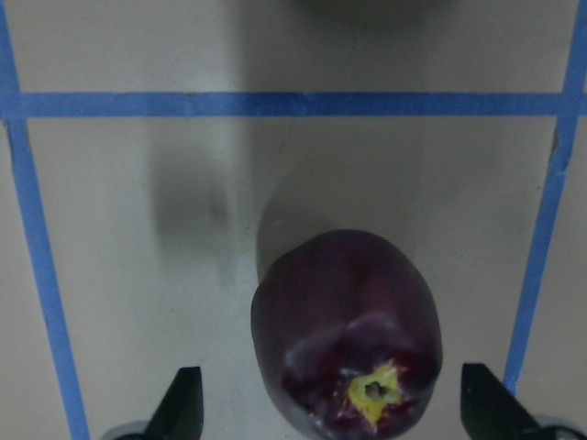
- What side-to-side motion aligns the claw with the maroon apple?
- The side offset from the fingertips to the maroon apple works out to 0.4 cm to the right.
- In this wrist-cam shot, should you move up or down to point straight at the maroon apple?
- To line up on the maroon apple, the camera view shows the gripper should go up.
